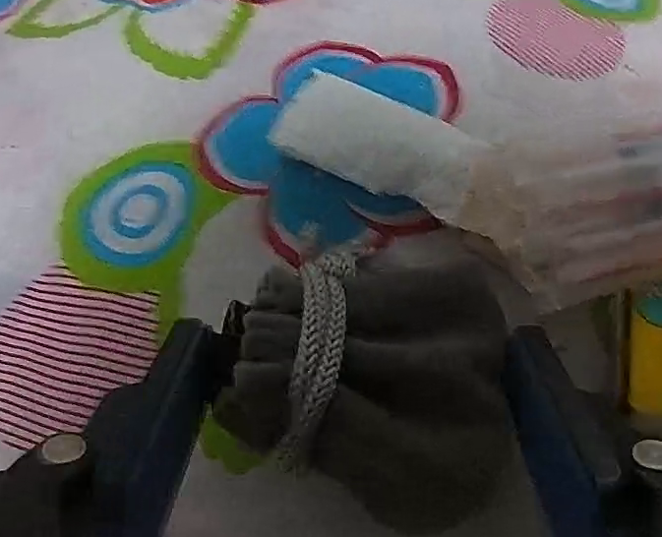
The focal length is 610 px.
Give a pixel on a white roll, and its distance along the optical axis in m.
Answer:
[376, 151], 0.160 m

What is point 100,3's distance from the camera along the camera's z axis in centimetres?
25.2

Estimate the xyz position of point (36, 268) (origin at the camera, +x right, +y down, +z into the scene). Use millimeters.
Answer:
(-91, 2, 172)

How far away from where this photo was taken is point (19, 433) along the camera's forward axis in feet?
0.471

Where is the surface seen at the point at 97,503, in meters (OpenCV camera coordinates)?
(-0.032, 0.033, 0.075)

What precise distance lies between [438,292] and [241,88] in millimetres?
123

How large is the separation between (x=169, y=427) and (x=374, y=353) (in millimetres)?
38

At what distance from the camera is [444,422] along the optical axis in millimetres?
105

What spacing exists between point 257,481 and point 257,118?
117 mm

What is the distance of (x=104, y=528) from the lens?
2.83 inches

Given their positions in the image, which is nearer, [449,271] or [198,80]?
[449,271]

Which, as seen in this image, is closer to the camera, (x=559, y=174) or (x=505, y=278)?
(x=559, y=174)

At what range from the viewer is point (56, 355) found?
0.156m

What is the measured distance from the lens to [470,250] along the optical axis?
16.0cm

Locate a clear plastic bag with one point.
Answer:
(642, 178)

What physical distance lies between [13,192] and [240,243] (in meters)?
0.090

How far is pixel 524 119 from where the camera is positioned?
0.184m

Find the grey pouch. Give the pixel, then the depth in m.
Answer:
(387,404), 0.106 m

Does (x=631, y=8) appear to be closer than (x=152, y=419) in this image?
No

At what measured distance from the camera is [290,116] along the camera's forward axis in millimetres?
168
